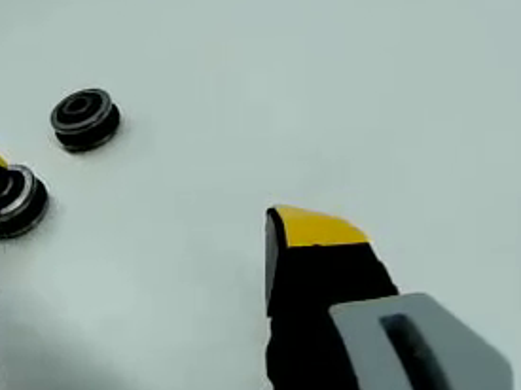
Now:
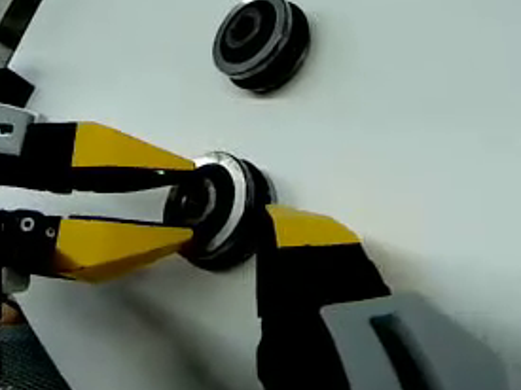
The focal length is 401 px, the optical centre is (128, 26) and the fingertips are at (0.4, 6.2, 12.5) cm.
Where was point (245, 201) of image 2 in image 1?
[26, 198]
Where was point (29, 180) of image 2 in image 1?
out of view
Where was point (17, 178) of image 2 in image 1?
out of view
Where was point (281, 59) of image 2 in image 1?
[89, 133]
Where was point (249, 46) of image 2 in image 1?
[74, 116]
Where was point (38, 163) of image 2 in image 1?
out of view
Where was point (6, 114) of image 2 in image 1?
out of view
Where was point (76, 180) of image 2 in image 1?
out of view
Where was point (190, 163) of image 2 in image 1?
[5, 164]
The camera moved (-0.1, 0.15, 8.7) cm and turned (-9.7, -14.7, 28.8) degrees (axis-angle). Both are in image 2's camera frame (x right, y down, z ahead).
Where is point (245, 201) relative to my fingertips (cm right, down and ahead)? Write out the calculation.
In image 1: (26, 198)
Lens distortion: too large to triangulate
Depth by eye ≈ 11.8 cm
Right of the camera ≈ 3.8 cm
Down from the camera ≈ 5.7 cm
Offset = (right, down, depth) − fingertips = (3.8, 5.7, 11.8) − (0.4, 6.2, 12.5) = (3.4, -0.5, -0.7) cm
Is that point where the fingertips would close? maybe
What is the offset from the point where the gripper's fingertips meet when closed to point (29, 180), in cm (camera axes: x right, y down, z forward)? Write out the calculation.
In image 1: out of view, so can't triangulate
Depth by eye ≈ 15.6 cm
Right of the camera ≈ -4.2 cm
Down from the camera ≈ 6.5 cm
Offset = (right, down, depth) − fingertips = (-4.2, 6.5, 15.6) − (0.4, 6.2, 12.5) = (-4.6, 0.3, 3.1) cm
Is that point where the fingertips would close? no
